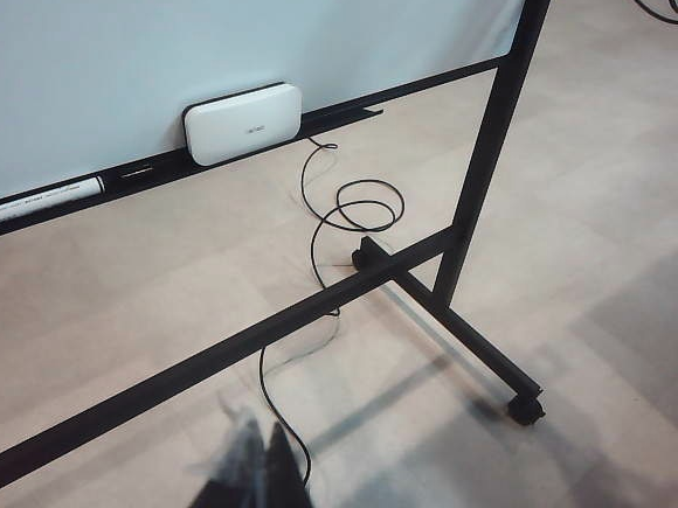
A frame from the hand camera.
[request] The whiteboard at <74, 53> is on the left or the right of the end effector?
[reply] Left.
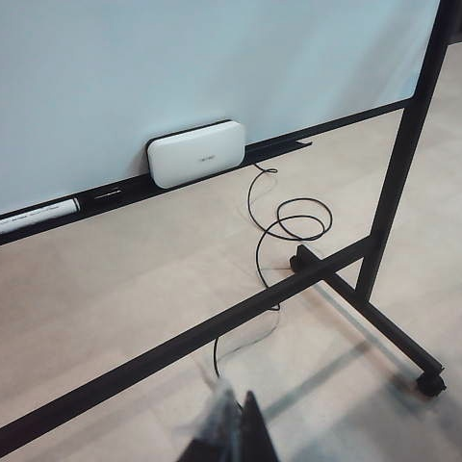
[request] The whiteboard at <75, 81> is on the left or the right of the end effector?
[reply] Left.
